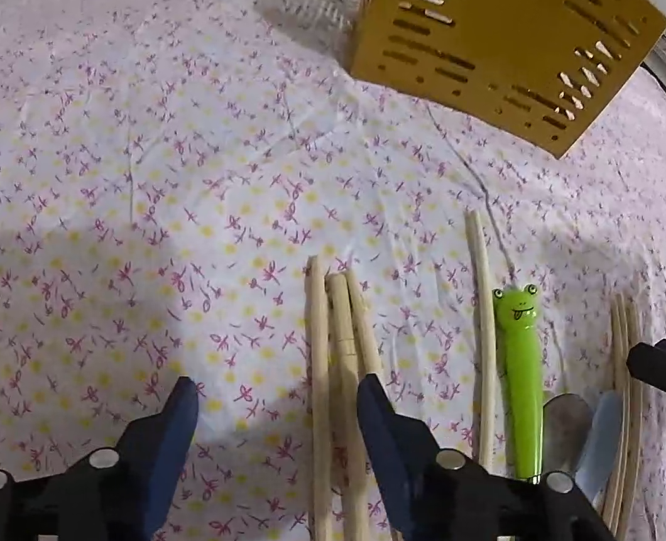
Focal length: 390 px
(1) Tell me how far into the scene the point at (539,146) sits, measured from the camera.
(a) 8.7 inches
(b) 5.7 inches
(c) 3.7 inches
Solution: a
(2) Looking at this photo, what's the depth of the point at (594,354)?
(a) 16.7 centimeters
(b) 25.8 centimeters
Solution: a
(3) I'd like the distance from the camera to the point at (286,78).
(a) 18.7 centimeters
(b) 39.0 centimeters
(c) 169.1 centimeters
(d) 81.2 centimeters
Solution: a
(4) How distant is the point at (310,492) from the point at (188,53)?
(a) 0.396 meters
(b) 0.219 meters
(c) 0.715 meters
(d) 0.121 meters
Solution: b
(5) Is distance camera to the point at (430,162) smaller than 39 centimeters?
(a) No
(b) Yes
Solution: b
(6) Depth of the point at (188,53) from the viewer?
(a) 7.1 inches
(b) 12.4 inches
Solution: a
